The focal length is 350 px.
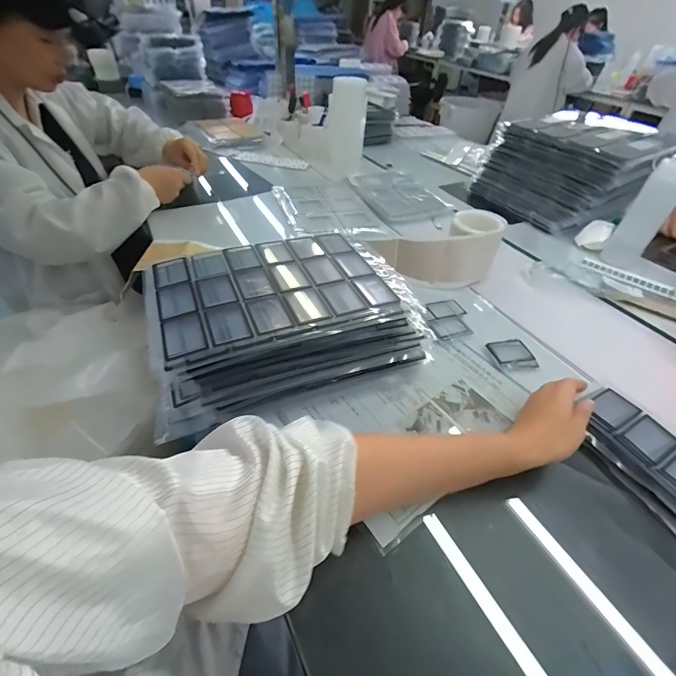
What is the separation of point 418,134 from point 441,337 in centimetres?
114.7

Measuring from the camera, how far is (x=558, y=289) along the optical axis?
678mm

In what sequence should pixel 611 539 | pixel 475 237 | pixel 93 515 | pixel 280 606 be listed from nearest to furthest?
pixel 93 515 → pixel 280 606 → pixel 611 539 → pixel 475 237

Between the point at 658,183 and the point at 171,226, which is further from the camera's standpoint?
the point at 171,226

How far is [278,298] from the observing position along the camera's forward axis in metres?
0.424

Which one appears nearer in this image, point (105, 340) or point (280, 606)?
point (280, 606)

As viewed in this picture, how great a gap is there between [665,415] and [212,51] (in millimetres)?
2482

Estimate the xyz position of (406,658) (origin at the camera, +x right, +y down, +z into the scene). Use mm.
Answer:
(60, 282, 307)

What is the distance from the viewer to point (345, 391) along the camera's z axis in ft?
1.492

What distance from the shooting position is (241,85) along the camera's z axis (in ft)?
6.253

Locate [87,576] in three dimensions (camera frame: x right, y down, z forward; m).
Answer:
(-0.120, 0.114, 0.168)

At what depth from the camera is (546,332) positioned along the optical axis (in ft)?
2.232

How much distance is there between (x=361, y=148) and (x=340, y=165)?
88 millimetres

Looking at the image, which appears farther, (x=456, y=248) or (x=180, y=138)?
(x=180, y=138)

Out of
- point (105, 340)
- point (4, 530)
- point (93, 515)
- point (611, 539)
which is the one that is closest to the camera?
point (4, 530)

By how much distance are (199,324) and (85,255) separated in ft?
1.865

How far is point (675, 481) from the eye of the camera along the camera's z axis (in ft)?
1.227

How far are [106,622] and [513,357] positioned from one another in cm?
53.6

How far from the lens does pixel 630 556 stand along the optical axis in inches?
13.96

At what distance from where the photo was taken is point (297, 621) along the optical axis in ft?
1.091

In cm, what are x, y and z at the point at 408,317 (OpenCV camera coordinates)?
(8.9, -2.6, 44.3)

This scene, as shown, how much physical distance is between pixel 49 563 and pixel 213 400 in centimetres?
22.9

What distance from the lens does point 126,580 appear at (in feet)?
0.598
